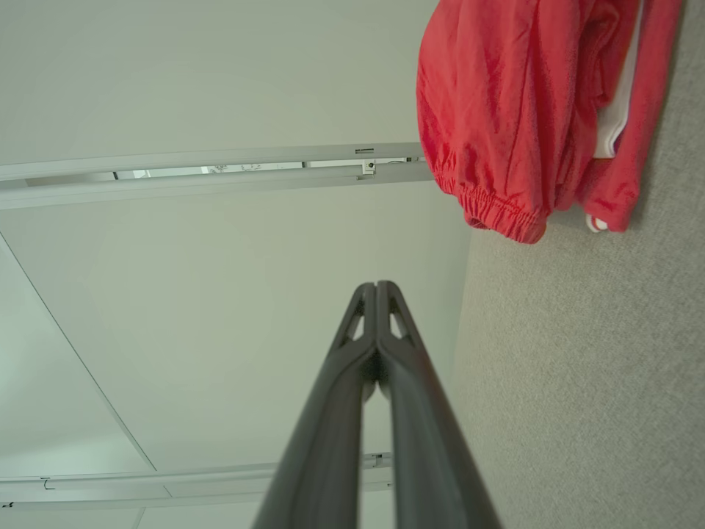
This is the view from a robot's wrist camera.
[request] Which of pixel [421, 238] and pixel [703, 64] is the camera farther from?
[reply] pixel [421, 238]
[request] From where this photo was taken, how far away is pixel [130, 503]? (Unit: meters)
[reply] 1.298 metres
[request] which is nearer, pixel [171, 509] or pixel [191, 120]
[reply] pixel [191, 120]
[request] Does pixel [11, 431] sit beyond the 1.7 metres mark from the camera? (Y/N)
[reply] N
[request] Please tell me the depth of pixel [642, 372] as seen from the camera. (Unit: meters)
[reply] 0.179 metres
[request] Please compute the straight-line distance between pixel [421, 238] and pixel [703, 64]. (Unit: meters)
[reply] 0.647 metres
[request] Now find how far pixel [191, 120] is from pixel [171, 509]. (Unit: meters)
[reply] 1.330 metres
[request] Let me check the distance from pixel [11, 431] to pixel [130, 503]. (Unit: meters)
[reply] 0.477 metres
